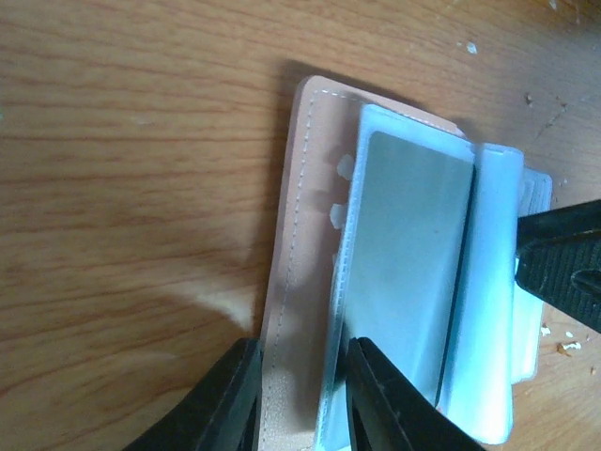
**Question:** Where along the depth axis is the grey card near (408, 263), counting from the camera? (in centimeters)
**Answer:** I'd say 10.9 cm.

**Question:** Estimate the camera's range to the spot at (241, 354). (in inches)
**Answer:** I'd say 3.2 in.

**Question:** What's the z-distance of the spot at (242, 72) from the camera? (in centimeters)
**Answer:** Close to 8.8 cm.

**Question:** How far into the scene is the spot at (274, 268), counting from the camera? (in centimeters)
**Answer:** I'd say 9.5 cm.

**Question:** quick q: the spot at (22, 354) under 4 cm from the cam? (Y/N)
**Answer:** N

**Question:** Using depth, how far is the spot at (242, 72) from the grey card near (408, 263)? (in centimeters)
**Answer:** Roughly 7.0 cm.

